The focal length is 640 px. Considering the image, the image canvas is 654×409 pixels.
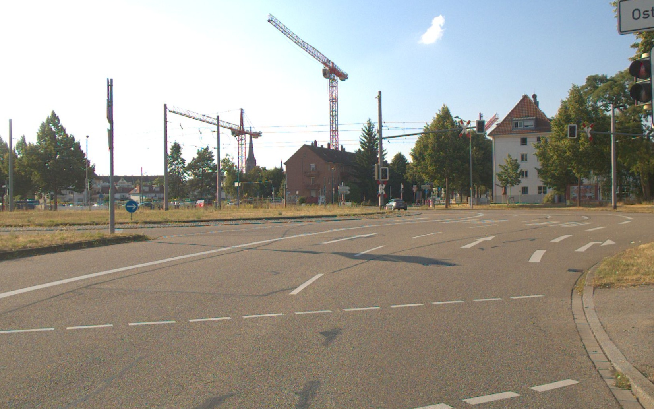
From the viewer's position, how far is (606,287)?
10471mm

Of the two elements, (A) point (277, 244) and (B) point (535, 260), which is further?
(A) point (277, 244)

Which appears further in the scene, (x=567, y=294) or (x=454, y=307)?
(x=567, y=294)

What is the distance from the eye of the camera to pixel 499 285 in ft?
36.0

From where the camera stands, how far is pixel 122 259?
15.2m

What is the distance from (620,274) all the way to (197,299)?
7.40m

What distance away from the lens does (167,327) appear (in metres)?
7.53

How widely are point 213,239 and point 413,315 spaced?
1423cm

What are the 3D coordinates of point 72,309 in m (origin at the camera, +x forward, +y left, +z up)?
(8.65, 3.44, -1.35)

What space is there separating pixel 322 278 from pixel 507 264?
4567 mm

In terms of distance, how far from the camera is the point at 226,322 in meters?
7.74

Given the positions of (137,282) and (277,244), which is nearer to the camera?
(137,282)

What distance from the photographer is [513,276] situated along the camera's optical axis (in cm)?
1207

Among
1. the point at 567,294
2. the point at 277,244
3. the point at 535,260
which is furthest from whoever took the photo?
the point at 277,244

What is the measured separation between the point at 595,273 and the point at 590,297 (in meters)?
1.89

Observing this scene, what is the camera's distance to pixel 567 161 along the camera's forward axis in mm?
64280

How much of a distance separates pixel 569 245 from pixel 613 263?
579 centimetres

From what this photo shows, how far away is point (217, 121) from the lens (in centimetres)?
6126

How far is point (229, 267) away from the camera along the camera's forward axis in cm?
1373

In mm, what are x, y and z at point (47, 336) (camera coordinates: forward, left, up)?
(6895, 3013, -1351)

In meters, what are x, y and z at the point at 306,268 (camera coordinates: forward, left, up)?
(13.47, 0.42, -1.28)

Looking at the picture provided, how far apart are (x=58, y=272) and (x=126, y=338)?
6503 millimetres

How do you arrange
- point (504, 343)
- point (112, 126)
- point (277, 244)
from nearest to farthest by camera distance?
1. point (504, 343)
2. point (277, 244)
3. point (112, 126)
